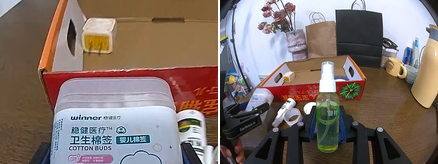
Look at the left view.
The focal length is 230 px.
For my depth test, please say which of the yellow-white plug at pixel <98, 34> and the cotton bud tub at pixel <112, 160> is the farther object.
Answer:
the yellow-white plug
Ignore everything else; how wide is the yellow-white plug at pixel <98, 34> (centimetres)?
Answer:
4.0 cm
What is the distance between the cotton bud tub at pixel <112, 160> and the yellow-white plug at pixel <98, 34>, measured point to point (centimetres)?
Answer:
21.1 cm
